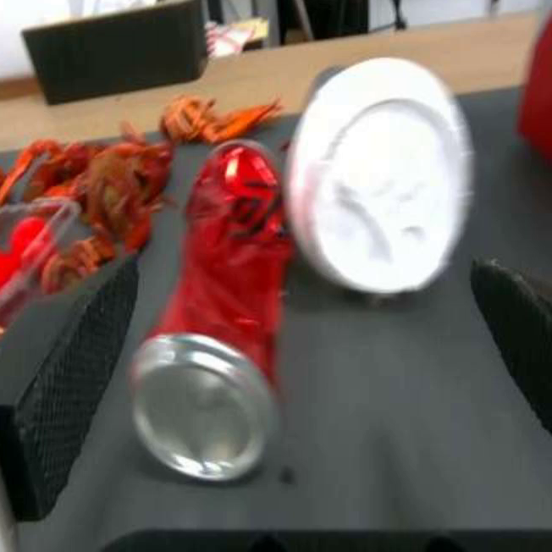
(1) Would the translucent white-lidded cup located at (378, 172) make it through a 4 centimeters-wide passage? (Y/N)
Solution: N
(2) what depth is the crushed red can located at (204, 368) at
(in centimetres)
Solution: 13.6
